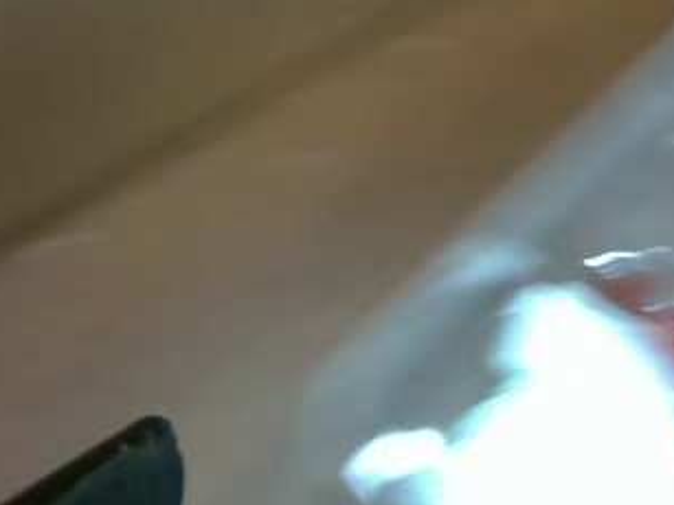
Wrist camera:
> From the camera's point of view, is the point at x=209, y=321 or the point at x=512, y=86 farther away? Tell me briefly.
My answer is the point at x=512, y=86.
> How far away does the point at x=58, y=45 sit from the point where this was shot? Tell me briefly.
The point at x=58, y=45 sits about 30.0 cm away.
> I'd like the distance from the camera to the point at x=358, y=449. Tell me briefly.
Depth: 32.3 cm.
